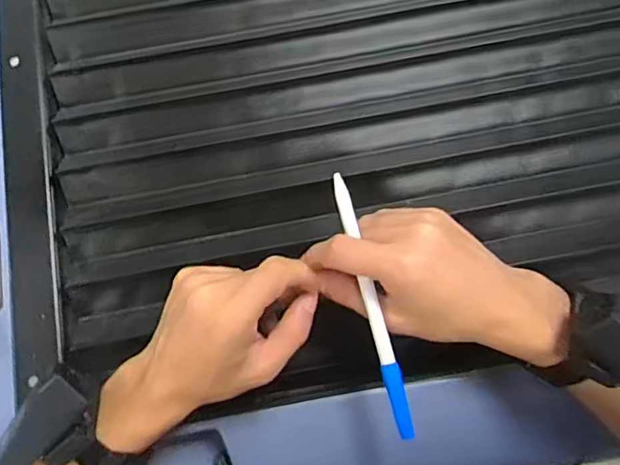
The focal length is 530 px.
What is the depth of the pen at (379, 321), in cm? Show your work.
Edges: (333, 173), (411, 439)
True span across the line of sight: about 17.6 cm
Apparent span = sqrt((411 - 333)^2 + (439 - 173)^2) = 277 px
Depth = focal length * true span / apparent span = 530 * 17.6 / 277 = 33.7 cm
